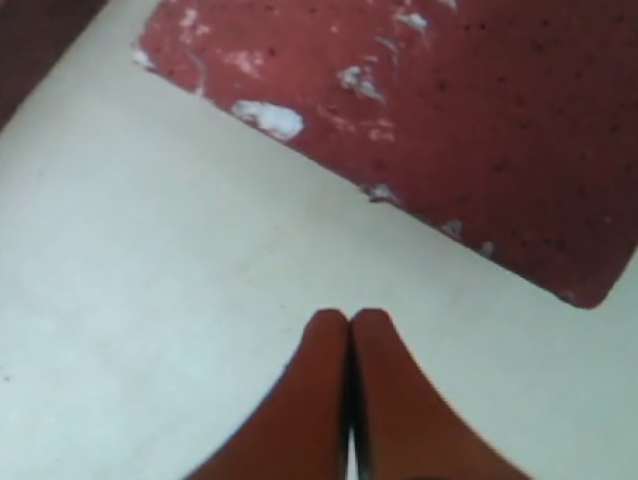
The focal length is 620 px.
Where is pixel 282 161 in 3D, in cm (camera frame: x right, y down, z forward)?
(-1.1, -2.3, 18.4)

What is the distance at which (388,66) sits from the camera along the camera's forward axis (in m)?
0.131

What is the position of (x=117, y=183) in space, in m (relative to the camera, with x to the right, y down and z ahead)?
(-0.059, -0.017, 0.184)

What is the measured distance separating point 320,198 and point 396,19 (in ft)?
0.223

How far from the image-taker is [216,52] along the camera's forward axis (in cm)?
12.8

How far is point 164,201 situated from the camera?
18.6cm

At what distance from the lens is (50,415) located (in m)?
0.195

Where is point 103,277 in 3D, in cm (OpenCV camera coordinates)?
(-6.3, 1.1, 18.9)

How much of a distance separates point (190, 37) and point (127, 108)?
0.061 metres

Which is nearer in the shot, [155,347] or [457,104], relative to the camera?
[457,104]

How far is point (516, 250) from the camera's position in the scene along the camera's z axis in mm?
138

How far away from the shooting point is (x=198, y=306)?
19.1 centimetres

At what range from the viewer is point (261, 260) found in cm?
18.9

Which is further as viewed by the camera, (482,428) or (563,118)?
(482,428)

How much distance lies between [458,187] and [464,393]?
92 mm

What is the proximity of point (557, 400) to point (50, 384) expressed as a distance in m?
0.157

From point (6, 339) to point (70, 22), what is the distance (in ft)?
0.307

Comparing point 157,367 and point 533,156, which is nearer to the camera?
point 533,156

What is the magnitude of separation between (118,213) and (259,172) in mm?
43

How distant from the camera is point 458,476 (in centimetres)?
6.8

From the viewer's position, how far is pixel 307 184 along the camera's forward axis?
0.185 metres
